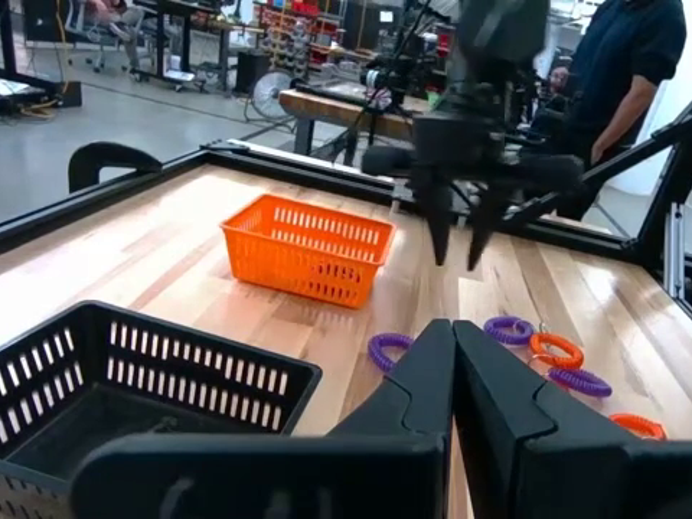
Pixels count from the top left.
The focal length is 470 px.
- If the wrist turned the camera toward the purple spring keychain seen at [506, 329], would it be turning right or left?
- right
- If the gripper needs to reach the purple spring keychain, does it go right or left from the camera's viewpoint?
- right
- Sorting detections by x descending, would the black basket seen at [113, 374] come before or after an object sitting exactly at the image centre?
- after
